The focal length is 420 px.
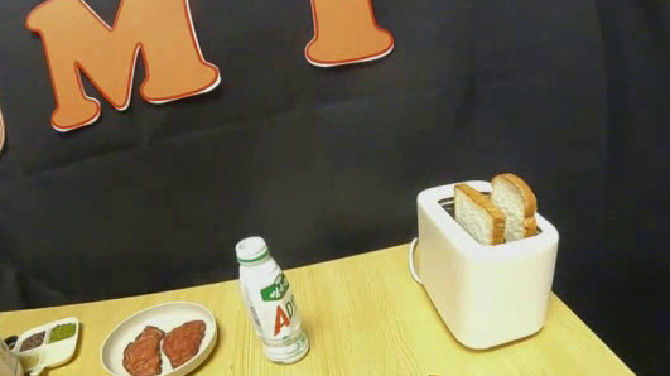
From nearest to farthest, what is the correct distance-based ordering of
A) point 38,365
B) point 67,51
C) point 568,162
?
point 38,365 < point 67,51 < point 568,162

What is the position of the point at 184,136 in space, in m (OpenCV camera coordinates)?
(-0.275, -0.109, 0.705)

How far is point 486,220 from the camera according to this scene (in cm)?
42.3

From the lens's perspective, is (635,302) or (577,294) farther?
(577,294)

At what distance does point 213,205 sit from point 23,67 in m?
0.522

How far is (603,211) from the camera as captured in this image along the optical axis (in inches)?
30.62

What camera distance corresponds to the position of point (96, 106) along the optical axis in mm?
657

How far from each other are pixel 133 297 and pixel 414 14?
831 millimetres

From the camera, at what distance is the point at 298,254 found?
816 mm

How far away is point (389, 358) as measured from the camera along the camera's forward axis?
1.553 ft

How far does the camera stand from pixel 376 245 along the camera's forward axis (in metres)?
0.827

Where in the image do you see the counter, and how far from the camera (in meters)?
(340, 340), 0.527 meters

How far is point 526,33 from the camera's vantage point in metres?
0.686

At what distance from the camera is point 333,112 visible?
722 millimetres

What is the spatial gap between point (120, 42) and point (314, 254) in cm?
61.0

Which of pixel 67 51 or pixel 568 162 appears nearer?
pixel 67 51

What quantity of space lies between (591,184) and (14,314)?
4.618 feet

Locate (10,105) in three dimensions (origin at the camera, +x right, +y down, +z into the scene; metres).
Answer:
(-0.658, -0.204, 0.618)
